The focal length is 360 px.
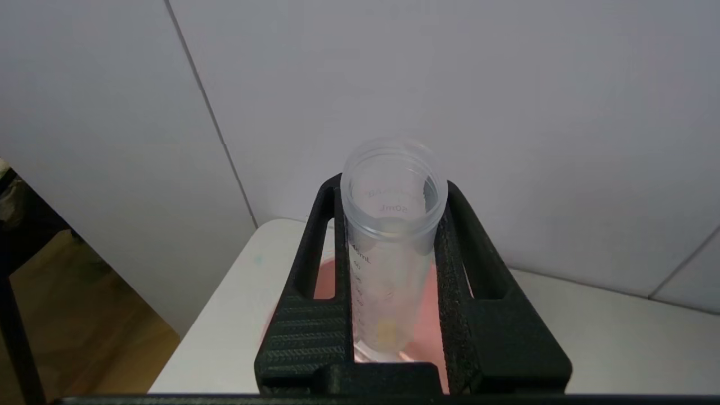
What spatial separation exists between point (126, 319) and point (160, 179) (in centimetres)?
106.7

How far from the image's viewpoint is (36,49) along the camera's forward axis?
1.073 ft

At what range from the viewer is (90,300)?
129.1cm

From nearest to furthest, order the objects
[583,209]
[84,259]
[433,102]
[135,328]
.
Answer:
1. [433,102]
2. [583,209]
3. [135,328]
4. [84,259]

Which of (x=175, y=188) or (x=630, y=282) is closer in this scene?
(x=630, y=282)

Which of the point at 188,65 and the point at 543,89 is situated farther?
the point at 188,65

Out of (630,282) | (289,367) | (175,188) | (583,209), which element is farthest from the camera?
(175,188)

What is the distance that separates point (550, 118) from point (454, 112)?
62 mm

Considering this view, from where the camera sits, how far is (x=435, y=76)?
0.24 metres

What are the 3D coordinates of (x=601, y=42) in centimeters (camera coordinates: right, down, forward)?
(13.4, -8.6, 19.6)

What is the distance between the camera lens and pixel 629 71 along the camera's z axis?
0.664 ft

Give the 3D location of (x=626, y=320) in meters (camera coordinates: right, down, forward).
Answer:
(0.230, 0.103, 0.307)

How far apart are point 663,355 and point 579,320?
60 mm

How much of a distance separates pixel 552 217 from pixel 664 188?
7.4cm

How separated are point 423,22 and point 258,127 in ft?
0.55

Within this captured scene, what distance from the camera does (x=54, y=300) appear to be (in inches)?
51.11

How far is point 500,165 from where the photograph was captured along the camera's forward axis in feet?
0.90

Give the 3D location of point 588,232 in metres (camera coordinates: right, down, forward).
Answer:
(0.190, 0.026, 0.295)

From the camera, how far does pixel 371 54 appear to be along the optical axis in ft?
0.79

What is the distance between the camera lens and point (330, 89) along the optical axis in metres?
0.27

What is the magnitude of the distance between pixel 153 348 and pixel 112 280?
14.45 inches

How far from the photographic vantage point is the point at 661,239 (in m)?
0.28
